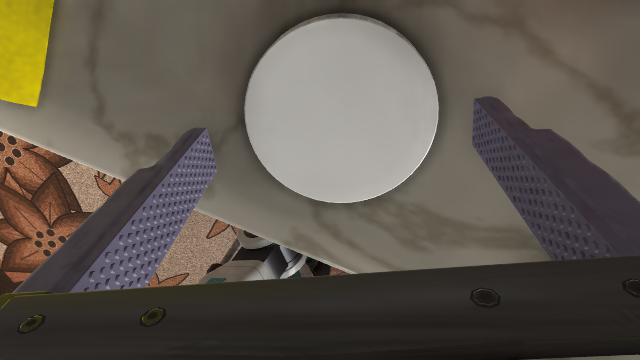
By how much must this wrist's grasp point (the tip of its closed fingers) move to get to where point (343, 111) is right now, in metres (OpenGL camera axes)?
(0.004, 0.015, -0.020)

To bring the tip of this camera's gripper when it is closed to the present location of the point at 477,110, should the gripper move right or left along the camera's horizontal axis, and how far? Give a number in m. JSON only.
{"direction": "right", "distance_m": 0.062}

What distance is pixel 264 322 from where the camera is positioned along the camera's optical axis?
71mm

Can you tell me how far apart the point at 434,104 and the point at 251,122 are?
100 mm

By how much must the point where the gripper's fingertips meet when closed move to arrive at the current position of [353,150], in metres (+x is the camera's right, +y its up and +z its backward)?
(0.010, -0.005, -0.030)

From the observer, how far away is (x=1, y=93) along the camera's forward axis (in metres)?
0.246

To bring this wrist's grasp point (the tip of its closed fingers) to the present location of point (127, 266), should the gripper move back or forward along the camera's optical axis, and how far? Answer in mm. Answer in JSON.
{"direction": "back", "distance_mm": 77}

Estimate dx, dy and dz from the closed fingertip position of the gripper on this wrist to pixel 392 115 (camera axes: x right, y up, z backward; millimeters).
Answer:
(30, 13, -19)

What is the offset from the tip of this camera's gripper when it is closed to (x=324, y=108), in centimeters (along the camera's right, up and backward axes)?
(-0.7, 1.7, -2.0)

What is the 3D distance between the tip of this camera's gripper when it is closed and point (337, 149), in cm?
3.1

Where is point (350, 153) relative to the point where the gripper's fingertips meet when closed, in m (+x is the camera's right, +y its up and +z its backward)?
(0.008, -0.007, -0.031)

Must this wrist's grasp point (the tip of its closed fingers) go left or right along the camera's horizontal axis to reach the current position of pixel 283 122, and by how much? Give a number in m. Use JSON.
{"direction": "left", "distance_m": 0.029}

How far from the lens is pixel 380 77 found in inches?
8.55

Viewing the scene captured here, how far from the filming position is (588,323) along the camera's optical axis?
0.063 metres

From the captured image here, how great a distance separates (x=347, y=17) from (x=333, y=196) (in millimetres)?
101

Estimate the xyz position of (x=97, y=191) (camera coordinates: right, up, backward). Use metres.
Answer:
(-0.729, -0.038, -1.372)

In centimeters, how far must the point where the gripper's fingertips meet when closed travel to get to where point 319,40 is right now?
4.9

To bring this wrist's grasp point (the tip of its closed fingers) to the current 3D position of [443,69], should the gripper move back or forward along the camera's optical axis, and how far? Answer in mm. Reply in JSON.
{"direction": "forward", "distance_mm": 22}

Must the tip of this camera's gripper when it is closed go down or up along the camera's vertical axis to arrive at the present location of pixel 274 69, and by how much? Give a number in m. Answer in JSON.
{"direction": "up", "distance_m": 0.036}

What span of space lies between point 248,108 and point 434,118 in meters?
0.101
